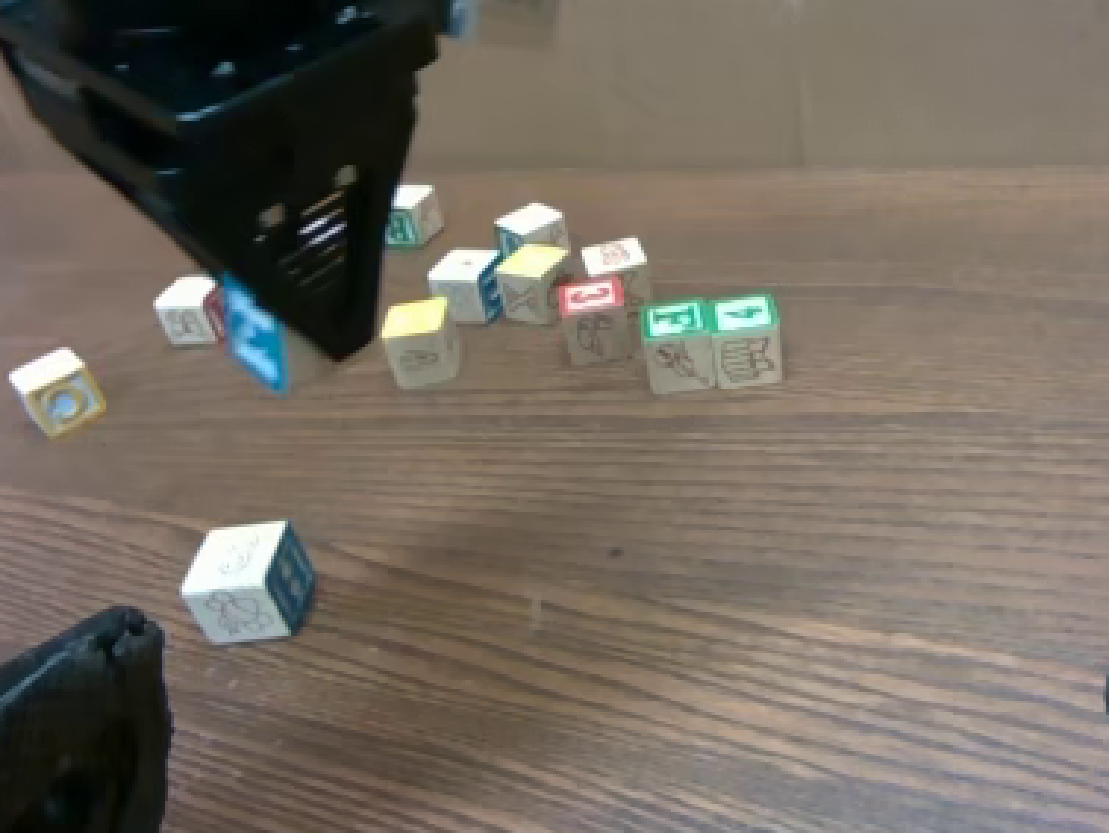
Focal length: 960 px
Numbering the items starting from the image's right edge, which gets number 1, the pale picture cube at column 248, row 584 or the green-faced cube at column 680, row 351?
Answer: the green-faced cube
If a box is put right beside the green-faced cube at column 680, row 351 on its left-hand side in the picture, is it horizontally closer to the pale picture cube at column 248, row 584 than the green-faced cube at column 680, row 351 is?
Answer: yes
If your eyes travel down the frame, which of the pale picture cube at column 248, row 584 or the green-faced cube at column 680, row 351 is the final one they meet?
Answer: the pale picture cube
